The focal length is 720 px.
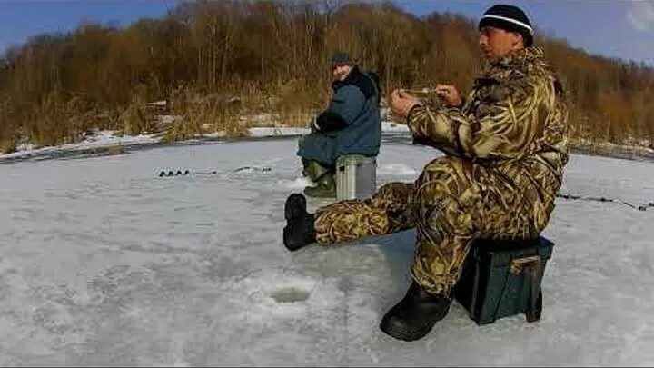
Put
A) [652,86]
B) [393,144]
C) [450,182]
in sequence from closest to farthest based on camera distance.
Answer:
[450,182], [393,144], [652,86]

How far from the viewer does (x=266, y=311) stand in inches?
108

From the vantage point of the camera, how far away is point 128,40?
2248 centimetres

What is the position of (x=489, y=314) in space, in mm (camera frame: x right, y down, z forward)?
(590, 476, 2637)

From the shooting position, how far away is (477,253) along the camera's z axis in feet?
8.56

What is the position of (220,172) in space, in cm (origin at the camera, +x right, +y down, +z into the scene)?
(-98, -11, 664)

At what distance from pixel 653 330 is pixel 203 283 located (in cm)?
178

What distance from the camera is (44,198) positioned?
17.0 feet

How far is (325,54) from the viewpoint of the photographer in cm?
1753

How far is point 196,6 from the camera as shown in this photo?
22.2m

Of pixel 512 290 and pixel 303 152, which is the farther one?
pixel 303 152

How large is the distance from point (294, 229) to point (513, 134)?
1317 mm

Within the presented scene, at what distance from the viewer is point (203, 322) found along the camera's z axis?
104 inches

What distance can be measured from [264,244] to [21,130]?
11.0m

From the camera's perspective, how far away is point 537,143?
8.42 feet

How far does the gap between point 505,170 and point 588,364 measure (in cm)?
69

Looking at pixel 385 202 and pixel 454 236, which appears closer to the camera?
pixel 454 236

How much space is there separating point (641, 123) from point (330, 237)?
11224 millimetres

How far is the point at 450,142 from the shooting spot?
2.38m

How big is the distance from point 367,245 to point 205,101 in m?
11.3

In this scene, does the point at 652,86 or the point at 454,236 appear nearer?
the point at 454,236

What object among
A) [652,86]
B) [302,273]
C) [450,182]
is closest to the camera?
[450,182]

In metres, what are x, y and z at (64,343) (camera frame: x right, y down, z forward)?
(-0.90, 0.55, 2.48)
